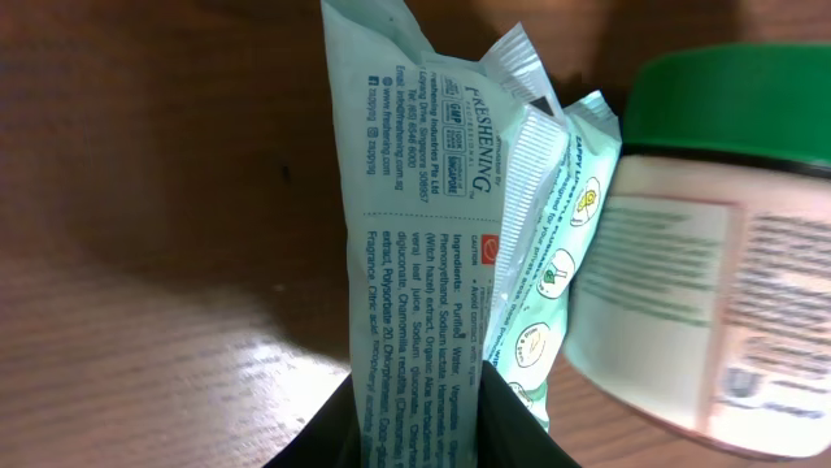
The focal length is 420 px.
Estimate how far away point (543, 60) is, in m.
0.124
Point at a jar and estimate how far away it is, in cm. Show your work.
Pixel: (699, 336)
Edge pixels: (698, 50), (698, 437)
Size in pixels = 437 − 50 = 387 px
Physical size ≈ 8.1 cm
Depth = focal length × physical size ÷ size in pixels = 420 × 8.1 ÷ 387 = 8.8 cm
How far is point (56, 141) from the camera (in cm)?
9.4
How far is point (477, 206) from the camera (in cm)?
6.7
